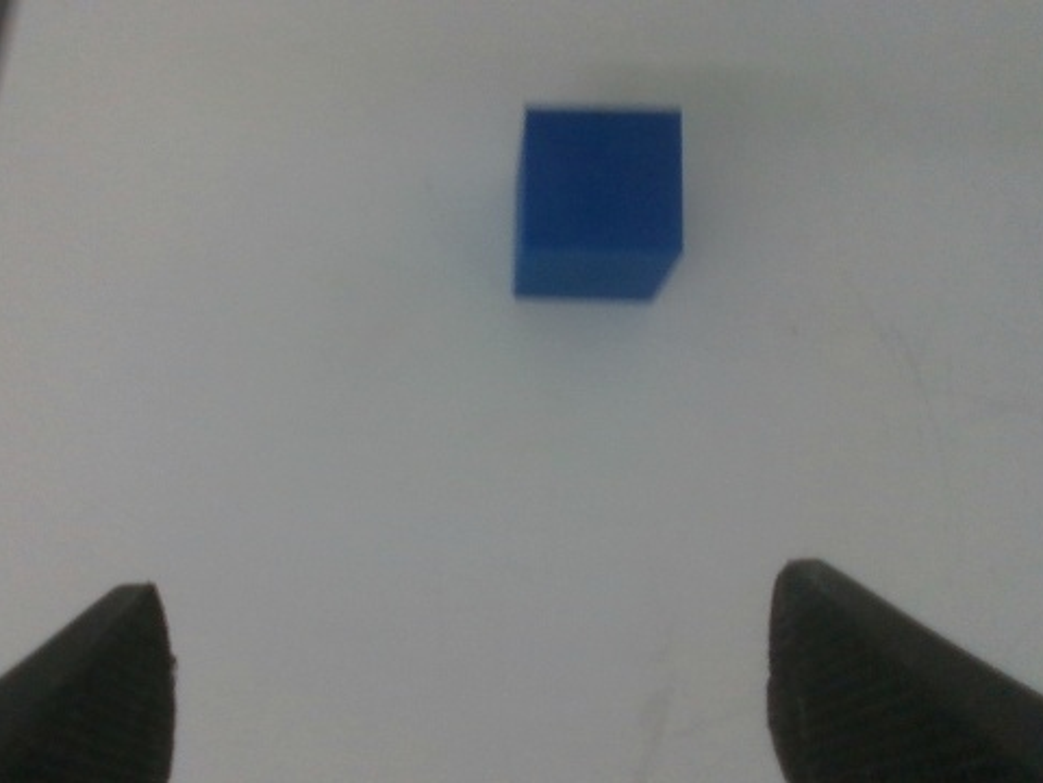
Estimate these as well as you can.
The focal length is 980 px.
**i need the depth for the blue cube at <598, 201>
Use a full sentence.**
Along the camera's viewing axis, the blue cube at <598, 201> is 300 millimetres out.

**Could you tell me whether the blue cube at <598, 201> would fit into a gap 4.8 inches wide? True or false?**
true

